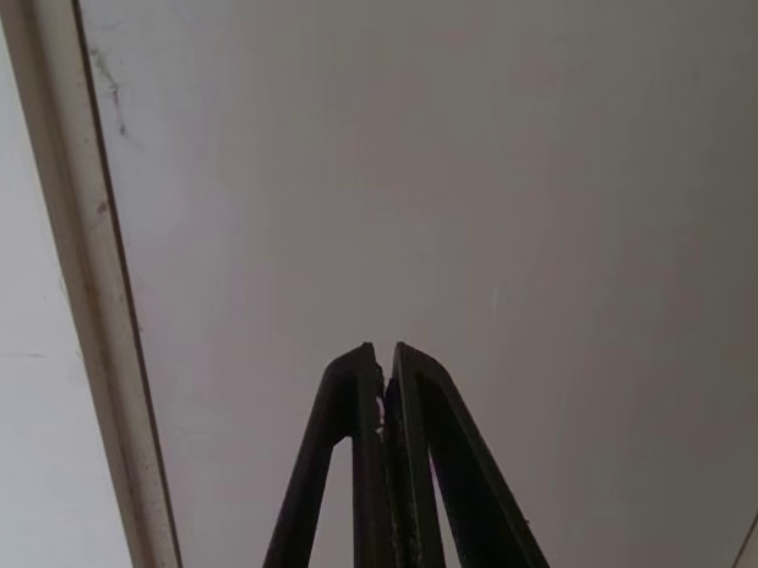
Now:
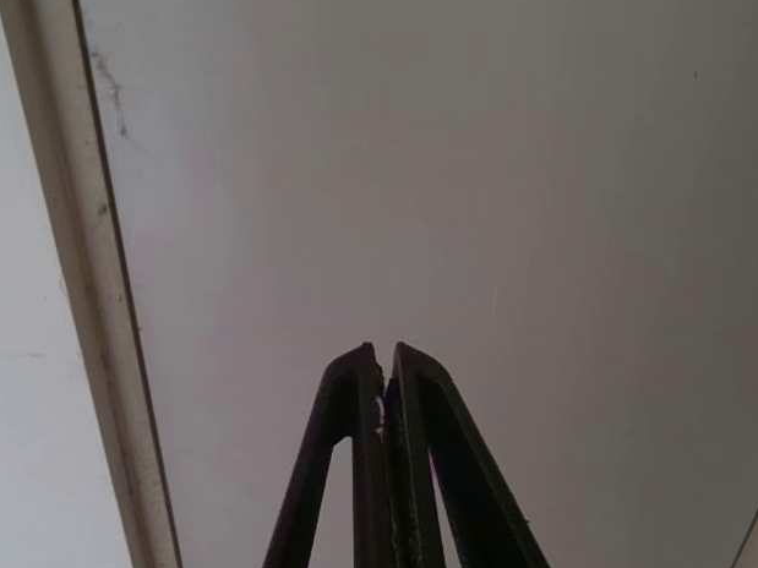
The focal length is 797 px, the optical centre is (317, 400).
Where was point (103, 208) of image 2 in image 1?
[102, 206]
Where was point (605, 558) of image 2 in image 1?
[606, 558]
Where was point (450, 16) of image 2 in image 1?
[450, 15]
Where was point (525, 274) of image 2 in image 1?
[526, 274]
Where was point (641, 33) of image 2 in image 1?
[642, 32]
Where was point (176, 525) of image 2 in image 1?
[176, 525]
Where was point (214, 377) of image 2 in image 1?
[214, 377]
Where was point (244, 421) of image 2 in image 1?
[244, 421]
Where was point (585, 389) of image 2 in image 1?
[586, 389]
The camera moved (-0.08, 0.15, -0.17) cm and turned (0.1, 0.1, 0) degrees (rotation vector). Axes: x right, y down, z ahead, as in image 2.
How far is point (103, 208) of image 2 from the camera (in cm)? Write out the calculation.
Match in image 1: (102, 206)
Lens distortion: small
Without the rotation = (102, 206) rotated by (-0.1, -0.1, 0) degrees = (101, 207)
Parallax in x = 101 - 103 = -2 px, too small to triangulate
Estimated depth ≈ 54.8 cm
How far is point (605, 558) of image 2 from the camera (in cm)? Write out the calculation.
Match in image 1: (606, 558)
Lens distortion: small
Without the rotation = (606, 558) rotated by (-0.1, -0.1, 0) degrees = (605, 559)
Parallax in y = 559 - 558 = 1 px, too small to triangulate
Estimated depth ≈ 72.5 cm
